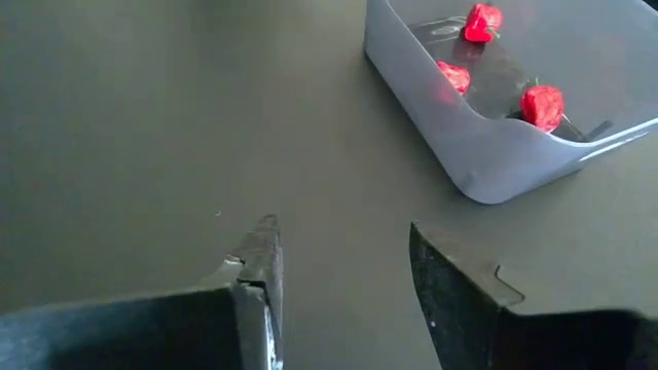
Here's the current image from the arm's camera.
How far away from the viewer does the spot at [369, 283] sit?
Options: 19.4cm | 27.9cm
19.4cm

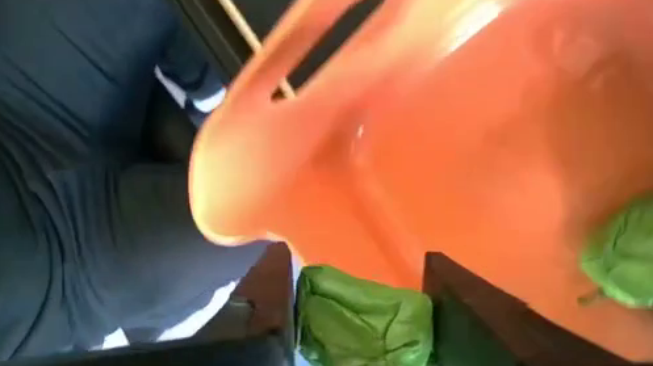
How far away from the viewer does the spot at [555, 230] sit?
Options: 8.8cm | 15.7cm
15.7cm

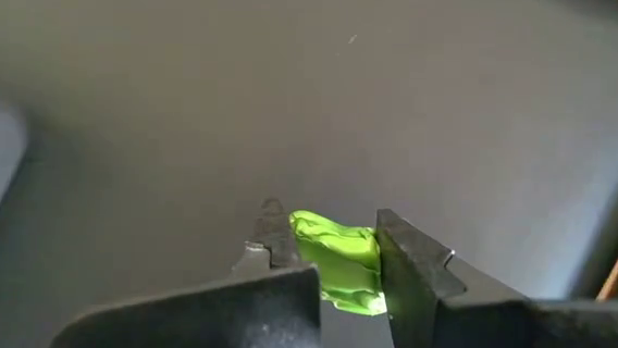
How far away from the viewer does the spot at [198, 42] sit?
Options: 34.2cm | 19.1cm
19.1cm

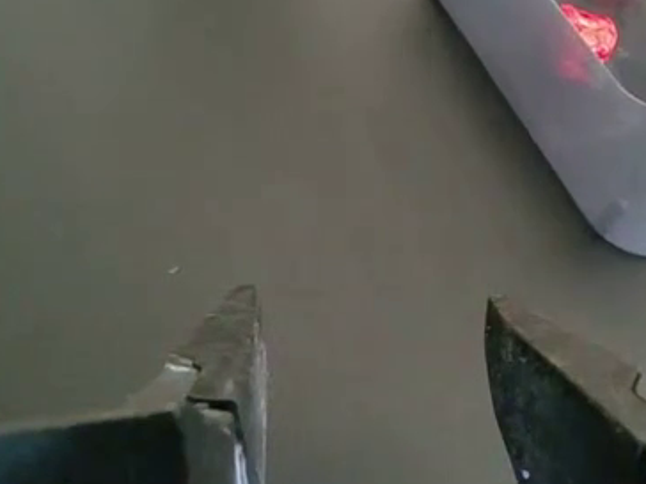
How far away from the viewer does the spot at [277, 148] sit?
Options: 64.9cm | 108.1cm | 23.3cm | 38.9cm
23.3cm

